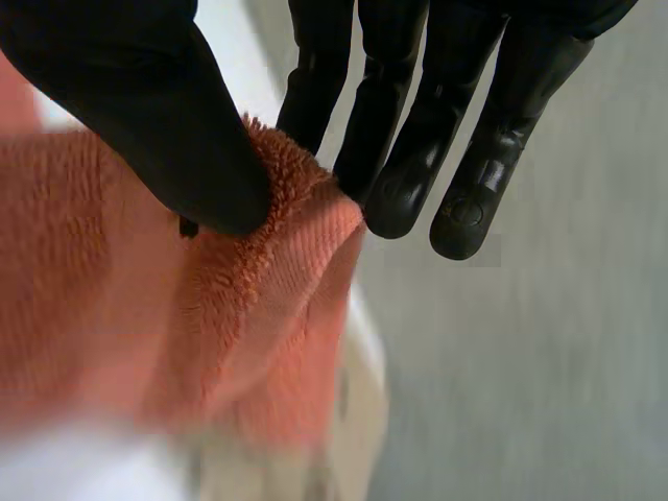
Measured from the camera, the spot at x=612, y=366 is 576 mm away.
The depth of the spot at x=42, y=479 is 191 mm.
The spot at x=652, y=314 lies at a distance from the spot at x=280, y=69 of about 650 mm.
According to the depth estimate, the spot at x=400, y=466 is 718 mm from the camera.
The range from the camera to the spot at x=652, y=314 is 548 mm.
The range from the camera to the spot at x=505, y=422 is 640 mm.
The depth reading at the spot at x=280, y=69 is 664 mm.
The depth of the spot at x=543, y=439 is 626 mm.
